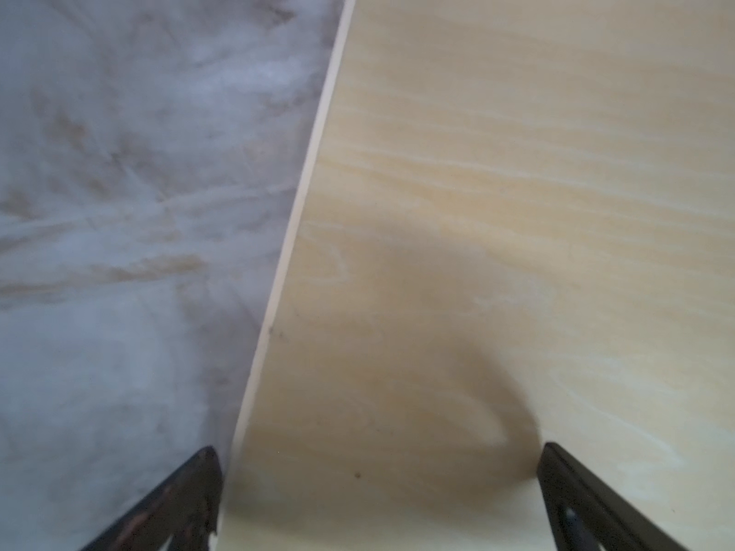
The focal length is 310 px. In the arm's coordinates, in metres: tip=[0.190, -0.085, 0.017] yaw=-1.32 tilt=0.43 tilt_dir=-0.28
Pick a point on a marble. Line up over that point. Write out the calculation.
Marble: at (556, 268)
Going straight down, the gripper lands at: (385, 462)
Gap right in the picture ≈ 0.057 m
Gap up in the picture ≈ 0.054 m
Picture right, in the arm's axes = (cos(yaw), sin(yaw)) = (cos(-1.32), sin(-1.32)) = (0.248, -0.969)
Picture up, in the arm's axes = (-sin(yaw), cos(yaw)) = (0.969, 0.248)
Move = gap right · picture right + gap up · picture up = 0.057 · (0.248, -0.969) + 0.054 · (0.969, 0.248) = (0.066, -0.042) m
Target = tip + move = (0.190, -0.085) + (0.066, -0.042) = (0.256, -0.127) m
Distance to move = √(0.066² + (-0.042)²) = 0.078 m
Lined up already (within 0.02 m)? 0.078 ≥ 0.02, so no
